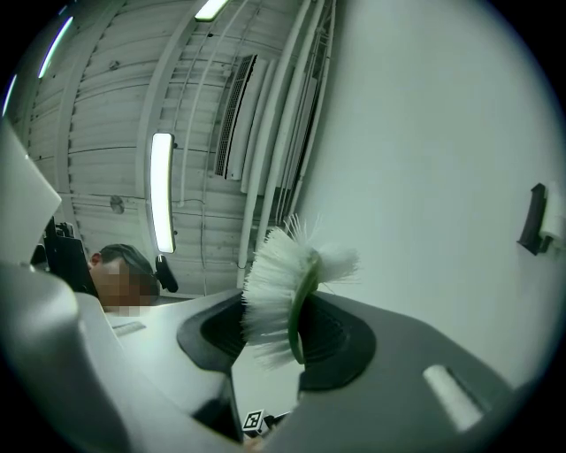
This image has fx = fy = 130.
Of the spot at pixel 223,146 and the spot at pixel 189,235, which sits deeper in the scene? Answer in JSON.
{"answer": "spot at pixel 189,235"}
Compared with the spot at pixel 216,132, is the spot at pixel 379,228 closer to the camera? Answer in JSON.
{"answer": true}
From where this photo was taken, how far away is the spot at pixel 167,242 (centimeters)? No need to be exact. Answer in JSON.
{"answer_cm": 114}
what depth is the spot at pixel 310,205 at
[centimeters] No need to be exact. Answer in JSON.
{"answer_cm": 119}
At what distance from the camera does the spot at pixel 177,148 appear (centimeters)? No need to be exact. Answer in JSON.
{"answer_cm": 107}
